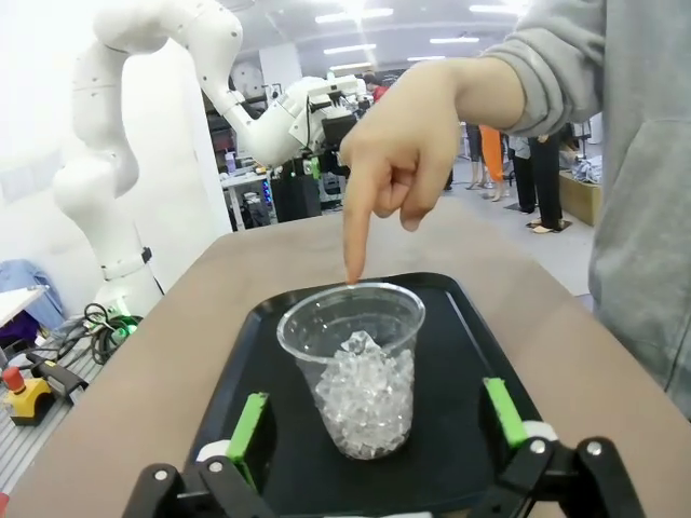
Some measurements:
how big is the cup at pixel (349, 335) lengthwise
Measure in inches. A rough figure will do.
5

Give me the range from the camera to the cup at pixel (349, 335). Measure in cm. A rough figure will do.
28

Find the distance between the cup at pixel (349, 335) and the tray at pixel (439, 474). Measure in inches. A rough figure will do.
5

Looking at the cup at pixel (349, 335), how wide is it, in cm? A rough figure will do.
7

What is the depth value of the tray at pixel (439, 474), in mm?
232

